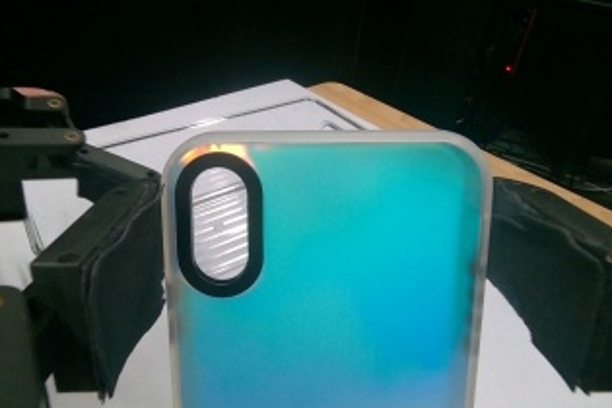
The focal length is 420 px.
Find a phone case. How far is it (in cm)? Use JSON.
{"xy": [327, 222], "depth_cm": 7.9}
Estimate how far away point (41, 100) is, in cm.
17.9
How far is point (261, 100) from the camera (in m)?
0.57
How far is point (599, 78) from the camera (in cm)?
150.7
